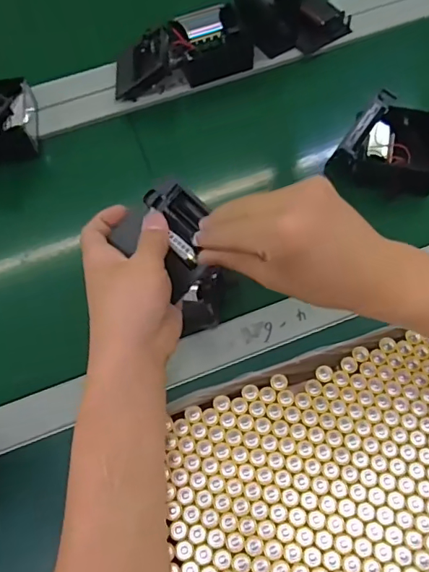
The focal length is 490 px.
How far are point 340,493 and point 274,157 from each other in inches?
28.99

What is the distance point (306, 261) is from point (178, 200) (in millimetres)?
141

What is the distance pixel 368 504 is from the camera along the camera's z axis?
14.08 inches

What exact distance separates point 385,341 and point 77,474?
0.861ft

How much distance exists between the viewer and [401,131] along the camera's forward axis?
550 millimetres

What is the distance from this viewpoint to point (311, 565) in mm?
344

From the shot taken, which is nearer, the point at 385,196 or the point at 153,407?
the point at 153,407

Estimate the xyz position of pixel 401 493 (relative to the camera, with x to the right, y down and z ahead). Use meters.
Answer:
(0.140, 0.155, 0.360)

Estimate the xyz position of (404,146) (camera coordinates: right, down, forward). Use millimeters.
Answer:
(207, -152, 542)

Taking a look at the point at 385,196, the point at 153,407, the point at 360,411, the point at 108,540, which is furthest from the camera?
the point at 385,196

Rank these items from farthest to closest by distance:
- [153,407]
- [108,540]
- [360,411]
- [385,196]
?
[385,196], [360,411], [153,407], [108,540]

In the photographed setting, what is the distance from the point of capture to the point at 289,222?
0.980ft

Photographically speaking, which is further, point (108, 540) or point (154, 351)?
point (154, 351)

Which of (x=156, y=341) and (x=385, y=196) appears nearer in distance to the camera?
(x=156, y=341)

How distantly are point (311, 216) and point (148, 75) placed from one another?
37.5 centimetres

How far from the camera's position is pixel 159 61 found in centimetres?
58.8

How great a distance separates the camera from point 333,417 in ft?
1.268

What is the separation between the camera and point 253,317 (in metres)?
0.479

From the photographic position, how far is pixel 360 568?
1.117ft

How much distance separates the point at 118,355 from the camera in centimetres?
33.6

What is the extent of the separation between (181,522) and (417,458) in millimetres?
185

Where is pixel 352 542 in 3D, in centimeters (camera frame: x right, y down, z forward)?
(10.0, 18.5, 34.8)

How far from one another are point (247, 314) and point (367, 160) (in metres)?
0.209
